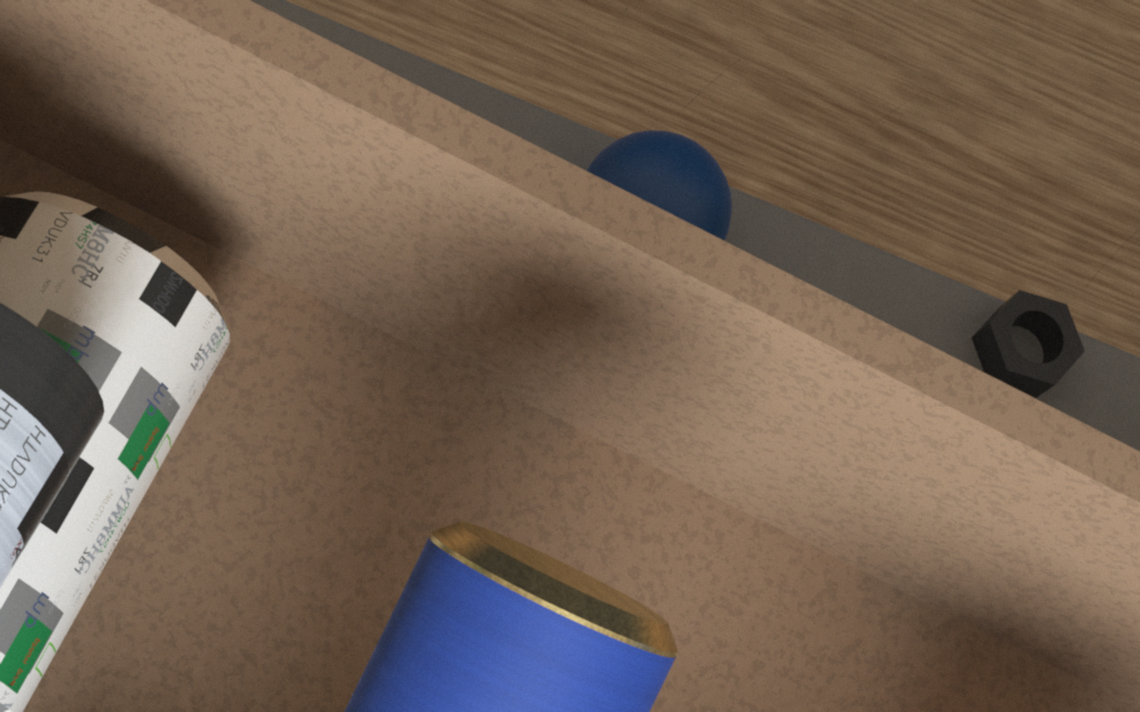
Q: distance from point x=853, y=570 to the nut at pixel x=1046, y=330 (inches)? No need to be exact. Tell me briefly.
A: From point x=853, y=570 to the nut at pixel x=1046, y=330 it is 4 inches.
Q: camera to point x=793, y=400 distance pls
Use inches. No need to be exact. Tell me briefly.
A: The distance from the camera to point x=793, y=400 is 18 inches.
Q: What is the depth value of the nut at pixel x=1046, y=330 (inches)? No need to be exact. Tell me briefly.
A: The nut at pixel x=1046, y=330 appears at a camera distance of 22 inches.
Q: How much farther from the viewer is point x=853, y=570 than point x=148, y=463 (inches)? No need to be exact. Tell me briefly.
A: With point x=148, y=463 set to zero depth, point x=853, y=570 sits at 3 inches.
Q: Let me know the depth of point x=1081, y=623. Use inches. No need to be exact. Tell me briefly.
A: Point x=1081, y=623 appears at a camera distance of 20 inches.
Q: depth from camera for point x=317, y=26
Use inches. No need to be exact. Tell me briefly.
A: The estimated depth of point x=317, y=26 from the camera is 22 inches.
